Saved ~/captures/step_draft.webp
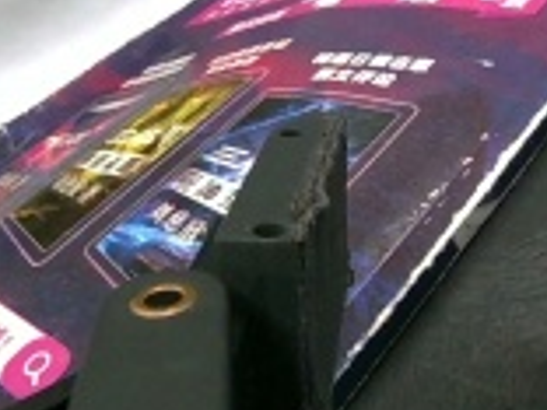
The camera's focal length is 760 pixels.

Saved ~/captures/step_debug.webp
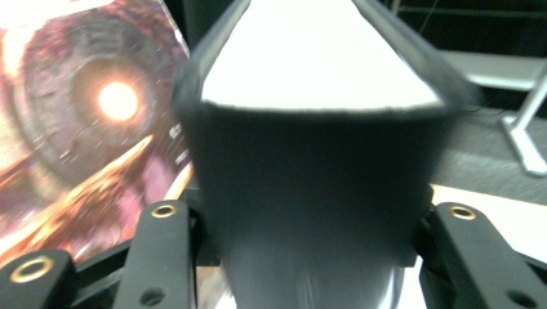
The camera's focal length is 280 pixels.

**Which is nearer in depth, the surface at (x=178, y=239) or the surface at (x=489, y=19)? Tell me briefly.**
Going with the surface at (x=178, y=239).

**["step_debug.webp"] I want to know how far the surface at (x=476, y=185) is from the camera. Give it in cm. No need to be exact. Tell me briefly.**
Estimated at 120 centimeters.

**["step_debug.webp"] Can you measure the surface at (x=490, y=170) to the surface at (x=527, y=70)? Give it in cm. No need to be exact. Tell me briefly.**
That's roughly 52 centimeters.

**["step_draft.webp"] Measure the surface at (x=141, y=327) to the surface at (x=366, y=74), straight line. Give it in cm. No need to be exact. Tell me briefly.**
They're about 12 centimeters apart.

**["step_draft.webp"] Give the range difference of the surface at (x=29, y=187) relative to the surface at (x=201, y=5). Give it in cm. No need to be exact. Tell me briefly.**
Depth difference is -6 centimeters.

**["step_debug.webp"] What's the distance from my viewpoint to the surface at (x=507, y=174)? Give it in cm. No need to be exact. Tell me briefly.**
It's about 124 centimeters away.

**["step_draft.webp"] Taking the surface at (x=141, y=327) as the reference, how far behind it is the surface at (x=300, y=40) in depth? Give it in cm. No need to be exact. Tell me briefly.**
13 centimeters farther.

